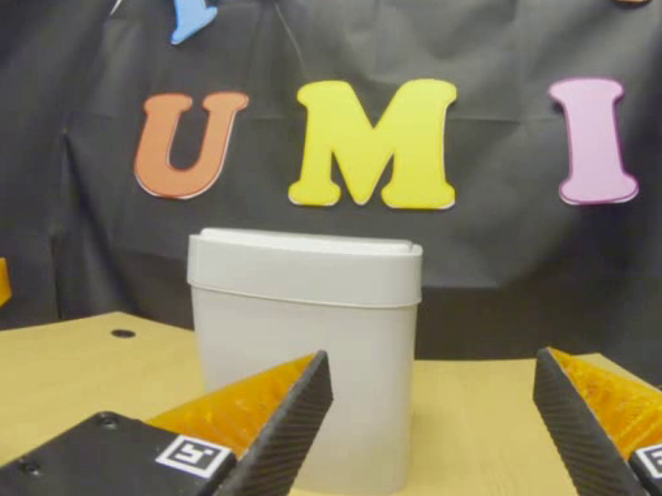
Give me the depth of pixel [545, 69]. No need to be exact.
0.72 m, roughly.
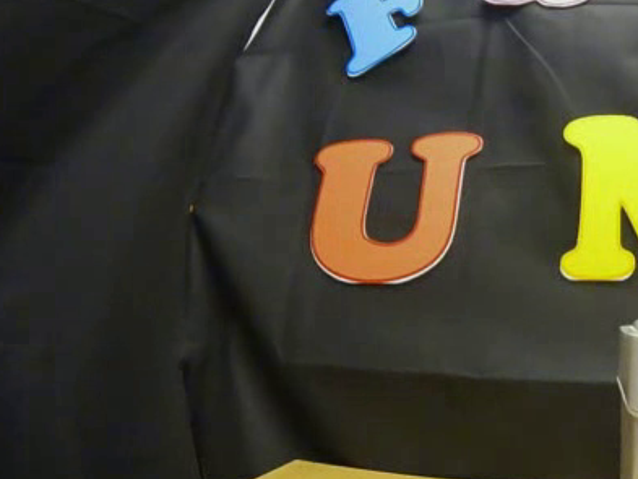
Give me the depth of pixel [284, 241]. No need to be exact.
0.93 m, roughly.
